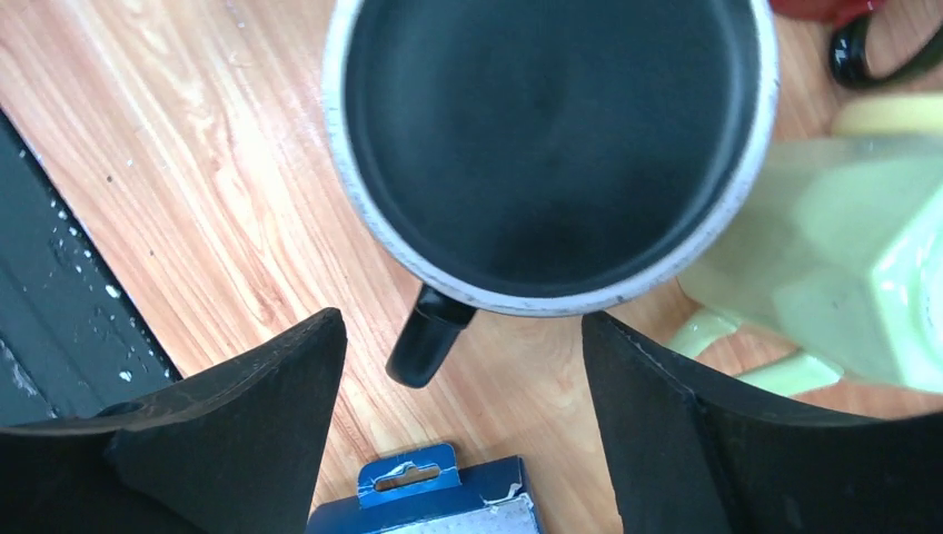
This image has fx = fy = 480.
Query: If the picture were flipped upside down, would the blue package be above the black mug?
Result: Yes
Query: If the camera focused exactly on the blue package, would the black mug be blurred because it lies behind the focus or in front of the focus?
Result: In front of the focus
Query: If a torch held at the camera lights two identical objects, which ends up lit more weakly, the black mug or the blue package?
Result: The blue package
